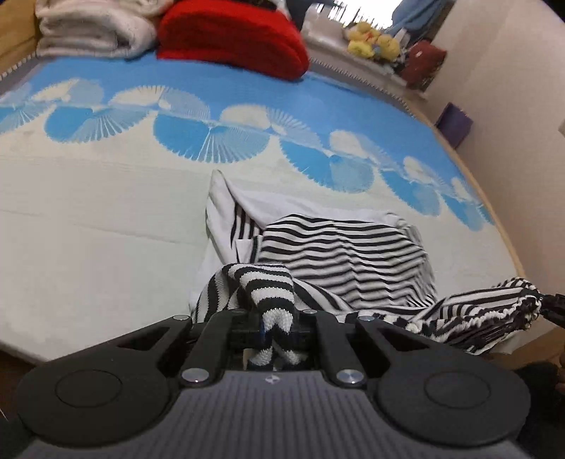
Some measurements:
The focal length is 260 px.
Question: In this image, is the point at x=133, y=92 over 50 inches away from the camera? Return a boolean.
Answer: false

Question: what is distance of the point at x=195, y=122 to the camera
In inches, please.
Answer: 20.7 inches

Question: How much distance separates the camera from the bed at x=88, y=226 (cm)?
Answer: 30.7 centimetres

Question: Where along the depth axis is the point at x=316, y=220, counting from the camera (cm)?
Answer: 45.5 centimetres

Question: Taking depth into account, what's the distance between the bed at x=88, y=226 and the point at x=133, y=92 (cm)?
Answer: 41.2 centimetres

